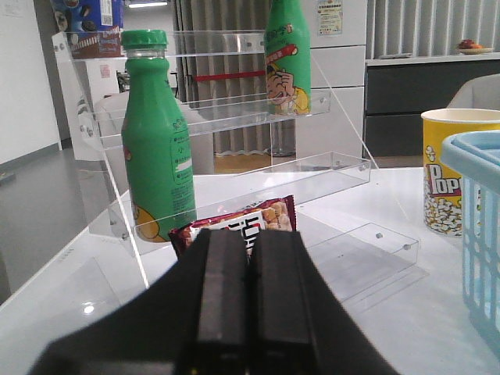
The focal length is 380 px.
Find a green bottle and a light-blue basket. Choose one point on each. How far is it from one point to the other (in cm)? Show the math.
Green bottle: pixel (155, 133), depth ≈ 35.9 cm
Light-blue basket: pixel (471, 152), depth ≈ 33.1 cm
Gap across the image ≈ 28.0 cm
Depth gap = 35.9 - 33.1 = 2.8 cm
Straight-line distance = √(gap across the image² + depth gap²) = √(28.0² + 2.8²) = 28.1 cm
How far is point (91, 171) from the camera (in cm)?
49.2
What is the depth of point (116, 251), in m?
0.596
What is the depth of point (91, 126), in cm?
43.6
